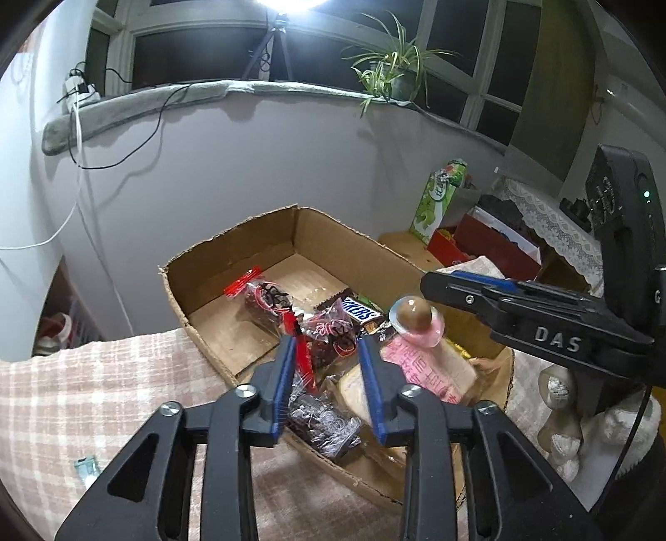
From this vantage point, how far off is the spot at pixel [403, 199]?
approximately 80.6 cm
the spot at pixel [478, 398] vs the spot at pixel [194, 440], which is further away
the spot at pixel [478, 398]
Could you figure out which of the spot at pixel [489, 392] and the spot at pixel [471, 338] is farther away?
the spot at pixel [471, 338]
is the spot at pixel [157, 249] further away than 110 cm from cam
no
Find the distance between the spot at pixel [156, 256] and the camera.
approximately 52.7 cm
